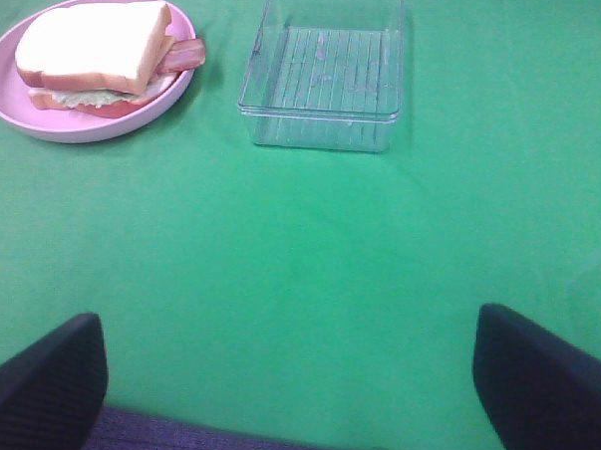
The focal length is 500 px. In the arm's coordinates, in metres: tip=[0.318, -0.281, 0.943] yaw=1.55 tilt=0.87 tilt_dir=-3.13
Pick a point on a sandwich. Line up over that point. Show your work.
Sandwich: at (102, 60)
Spot straight below the gripper: (288, 432)
Gap right in the image ≈ -0.157 m
Gap up in the image ≈ 0.297 m
Image right, in the arm's axes = (cos(yaw), sin(yaw)) = (cos(1.55), sin(1.55)) = (0.021, 1.000)
Image up, in the arm's axes = (-sin(yaw), cos(yaw)) = (-1.000, 0.021)
Move = gap right · image right + gap up · image up = -0.157 · (0.021, 1.000) + 0.297 · (-1.000, 0.021) = (-0.300, -0.151) m
Goal = tip + move = (0.318, -0.281) + (-0.300, -0.151) = (0.018, -0.432) m
Distance to move = √((-0.300)² + (-0.151)²) = 0.336 m
Lined up before moving (within 0.02 m)? 0.336 ≥ 0.02, so no
